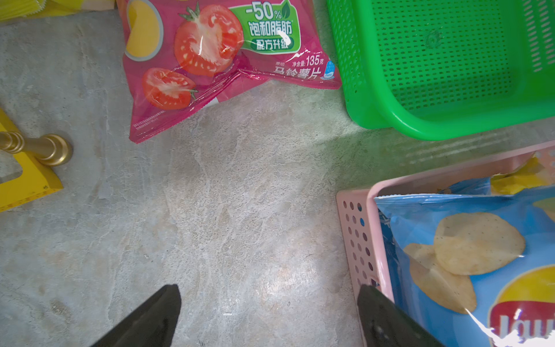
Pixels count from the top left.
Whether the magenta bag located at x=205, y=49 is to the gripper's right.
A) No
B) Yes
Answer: A
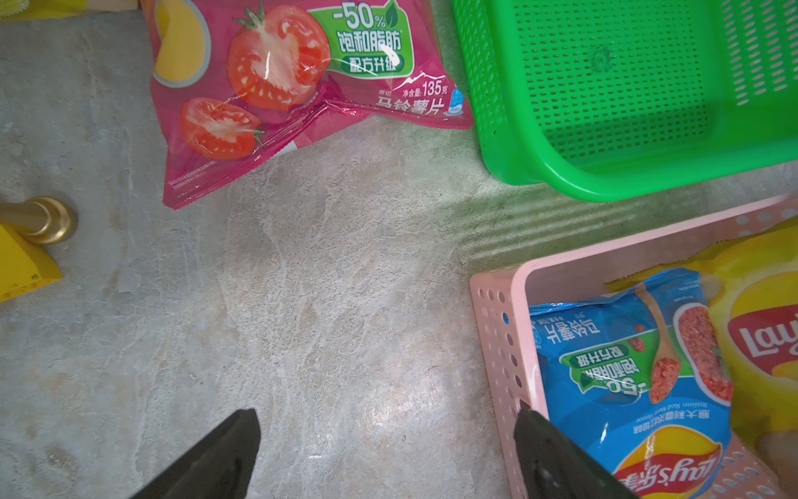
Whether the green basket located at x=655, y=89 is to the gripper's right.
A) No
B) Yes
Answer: B
